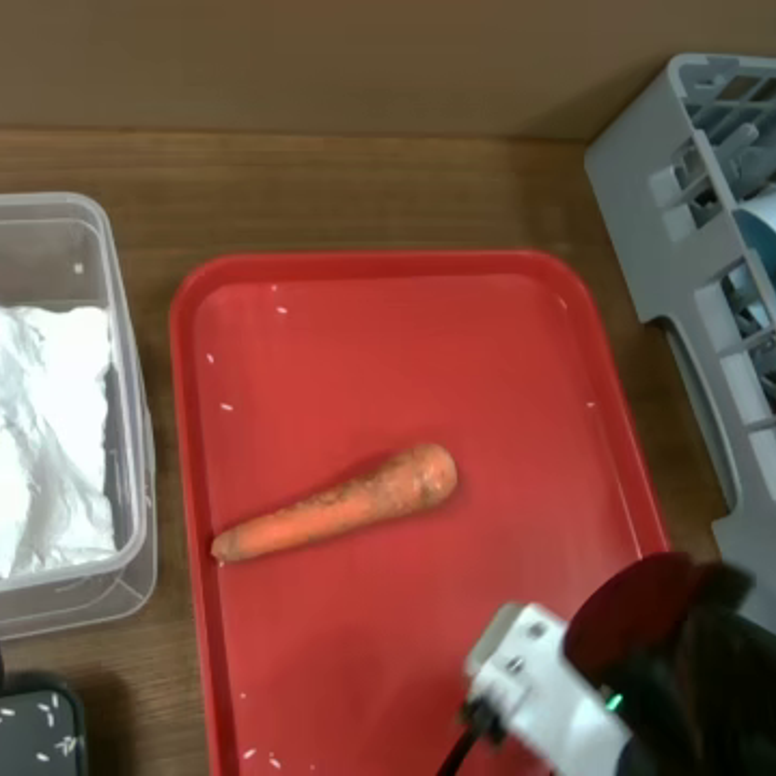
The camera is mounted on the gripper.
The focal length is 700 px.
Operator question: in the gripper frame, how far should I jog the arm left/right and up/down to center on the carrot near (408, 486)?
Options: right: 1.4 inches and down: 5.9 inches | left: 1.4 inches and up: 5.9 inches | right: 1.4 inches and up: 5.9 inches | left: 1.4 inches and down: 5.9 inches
right: 1.4 inches and down: 5.9 inches
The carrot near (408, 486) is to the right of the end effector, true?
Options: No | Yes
Yes
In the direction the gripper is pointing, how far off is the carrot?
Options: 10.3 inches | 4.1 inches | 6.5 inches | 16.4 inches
10.3 inches
